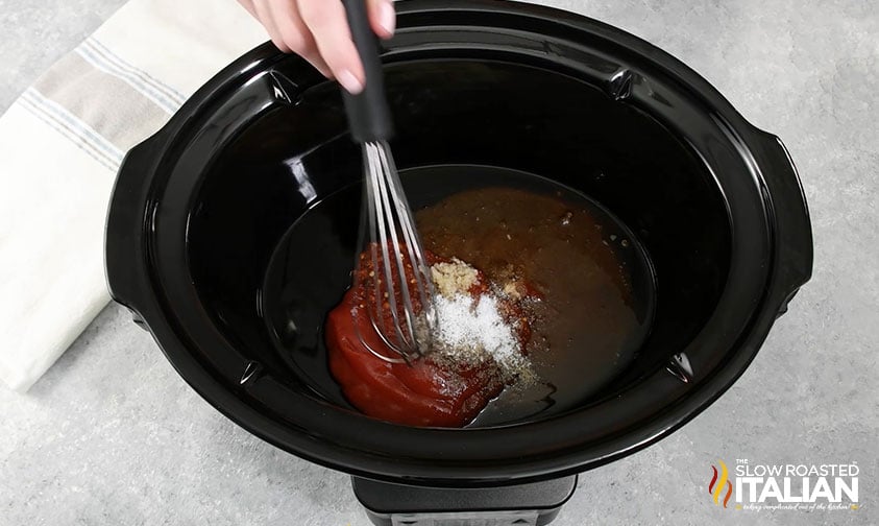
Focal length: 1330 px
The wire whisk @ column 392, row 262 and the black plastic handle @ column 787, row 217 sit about 237 mm from each other.
